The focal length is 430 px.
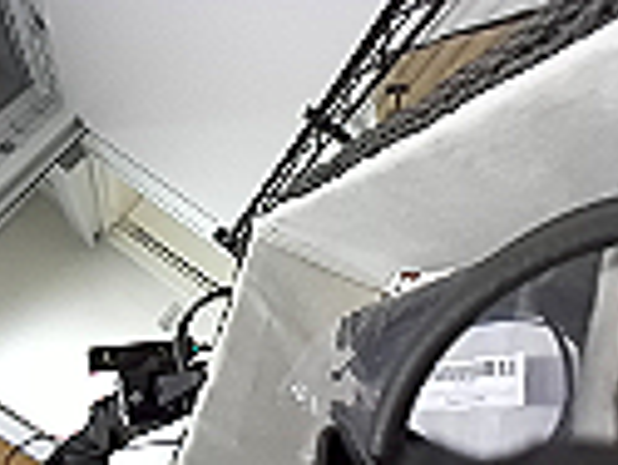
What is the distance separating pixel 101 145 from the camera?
5.411 ft

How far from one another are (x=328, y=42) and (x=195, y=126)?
22.63 inches

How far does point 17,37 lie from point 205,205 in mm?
785

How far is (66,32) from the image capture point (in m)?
1.176

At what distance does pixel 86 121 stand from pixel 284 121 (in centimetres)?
95.5

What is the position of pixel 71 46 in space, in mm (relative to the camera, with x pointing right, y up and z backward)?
(-686, 537, -1226)

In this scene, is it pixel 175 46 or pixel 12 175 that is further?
pixel 12 175

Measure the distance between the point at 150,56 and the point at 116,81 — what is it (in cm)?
24.3

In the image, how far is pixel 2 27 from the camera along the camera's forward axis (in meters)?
1.289

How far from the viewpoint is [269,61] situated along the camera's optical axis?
0.900 meters

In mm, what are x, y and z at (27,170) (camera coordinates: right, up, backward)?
(-974, 214, -1457)

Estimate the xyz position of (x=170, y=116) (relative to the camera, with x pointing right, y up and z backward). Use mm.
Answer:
(-408, 342, -1261)

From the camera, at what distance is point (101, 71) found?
1.248 metres

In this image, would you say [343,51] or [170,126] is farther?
[170,126]

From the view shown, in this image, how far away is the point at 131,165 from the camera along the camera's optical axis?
166.8cm

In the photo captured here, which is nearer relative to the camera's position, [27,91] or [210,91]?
[210,91]

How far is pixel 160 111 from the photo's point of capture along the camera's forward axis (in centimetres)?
126.6

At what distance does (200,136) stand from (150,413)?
38.91 inches

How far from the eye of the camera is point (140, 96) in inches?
49.34

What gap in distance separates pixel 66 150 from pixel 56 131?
0.092 meters

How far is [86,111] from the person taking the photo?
59.25 inches
